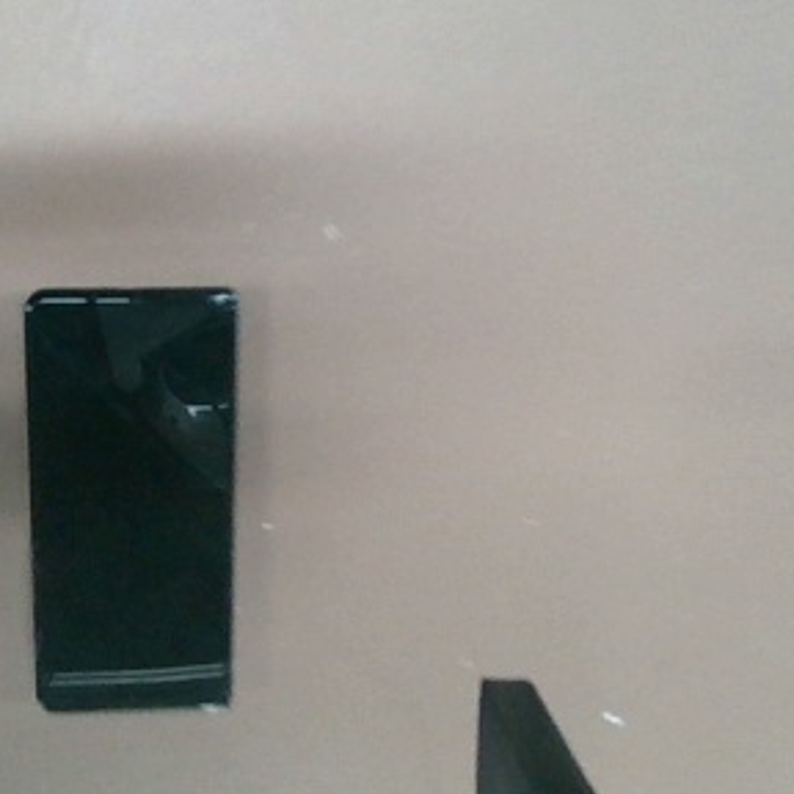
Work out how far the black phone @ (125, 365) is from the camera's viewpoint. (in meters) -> That's 0.364 m.
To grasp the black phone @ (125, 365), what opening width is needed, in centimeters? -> I'd say 7.0 cm.
